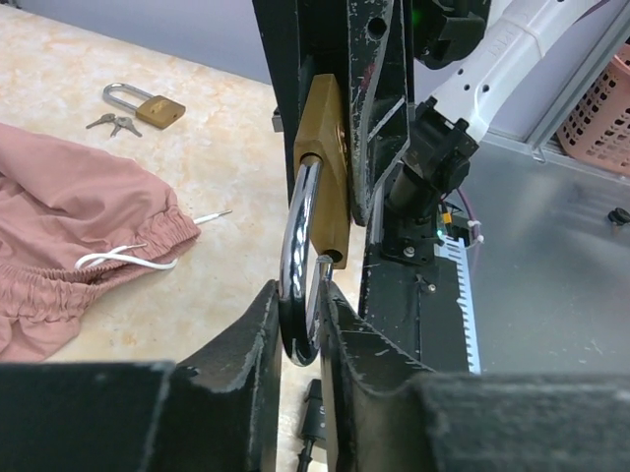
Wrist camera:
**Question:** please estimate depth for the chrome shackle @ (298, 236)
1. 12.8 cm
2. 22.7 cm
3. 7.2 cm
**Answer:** 1

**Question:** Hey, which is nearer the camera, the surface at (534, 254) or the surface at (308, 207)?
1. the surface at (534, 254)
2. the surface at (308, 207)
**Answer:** 2

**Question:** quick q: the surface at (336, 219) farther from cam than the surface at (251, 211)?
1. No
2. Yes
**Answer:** 1

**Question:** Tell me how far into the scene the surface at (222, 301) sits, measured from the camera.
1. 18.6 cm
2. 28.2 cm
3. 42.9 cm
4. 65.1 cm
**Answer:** 3

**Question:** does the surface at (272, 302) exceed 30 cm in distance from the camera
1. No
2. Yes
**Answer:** 1

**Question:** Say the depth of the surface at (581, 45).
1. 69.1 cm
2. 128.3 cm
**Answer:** 1

